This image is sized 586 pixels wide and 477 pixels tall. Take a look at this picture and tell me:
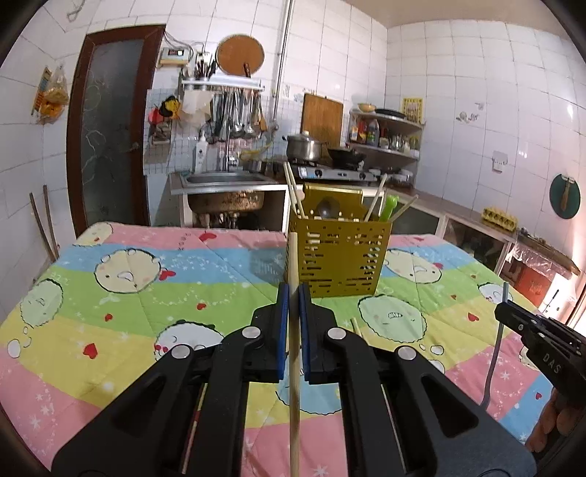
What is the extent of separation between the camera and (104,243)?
0.374 m

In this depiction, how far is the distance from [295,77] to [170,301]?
6.041 feet

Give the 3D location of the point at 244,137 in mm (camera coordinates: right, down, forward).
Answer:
(-342, -670, 1459)

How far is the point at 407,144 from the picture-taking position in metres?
1.821

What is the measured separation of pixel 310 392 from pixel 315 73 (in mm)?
2077

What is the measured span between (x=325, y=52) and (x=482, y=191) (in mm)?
1825

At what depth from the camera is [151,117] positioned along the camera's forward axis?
1.104 metres

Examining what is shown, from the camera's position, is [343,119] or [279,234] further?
[343,119]

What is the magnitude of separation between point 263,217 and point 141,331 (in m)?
1.291

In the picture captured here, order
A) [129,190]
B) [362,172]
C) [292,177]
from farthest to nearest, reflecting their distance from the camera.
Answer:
[362,172] → [129,190] → [292,177]

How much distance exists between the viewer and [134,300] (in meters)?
0.264

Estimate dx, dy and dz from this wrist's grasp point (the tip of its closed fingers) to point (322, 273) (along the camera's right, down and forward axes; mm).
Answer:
(43, 24, 202)

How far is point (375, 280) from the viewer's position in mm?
356

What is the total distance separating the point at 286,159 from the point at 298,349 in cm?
154.7

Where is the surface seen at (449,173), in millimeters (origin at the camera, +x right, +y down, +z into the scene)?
(1419, -543, 1640)

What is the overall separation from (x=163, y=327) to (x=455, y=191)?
7.190 feet

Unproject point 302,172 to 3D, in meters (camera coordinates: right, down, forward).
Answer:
(0.057, -0.360, 1.311)

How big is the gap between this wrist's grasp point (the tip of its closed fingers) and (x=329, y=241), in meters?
0.196

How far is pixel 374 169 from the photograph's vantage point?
2194 millimetres

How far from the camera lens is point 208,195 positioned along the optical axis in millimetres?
1089

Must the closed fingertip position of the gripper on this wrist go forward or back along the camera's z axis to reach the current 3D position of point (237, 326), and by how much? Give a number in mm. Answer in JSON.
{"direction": "forward", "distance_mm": 138}

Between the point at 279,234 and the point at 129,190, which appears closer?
the point at 279,234

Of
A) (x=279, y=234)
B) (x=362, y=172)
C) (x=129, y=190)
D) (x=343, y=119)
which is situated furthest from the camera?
(x=343, y=119)

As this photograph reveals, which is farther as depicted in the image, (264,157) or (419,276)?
(264,157)

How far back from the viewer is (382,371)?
0.062 m

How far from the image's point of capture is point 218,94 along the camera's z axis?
1.244 m

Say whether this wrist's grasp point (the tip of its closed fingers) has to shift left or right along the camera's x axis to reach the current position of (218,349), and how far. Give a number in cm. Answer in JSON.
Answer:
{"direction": "left", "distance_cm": 2.6}
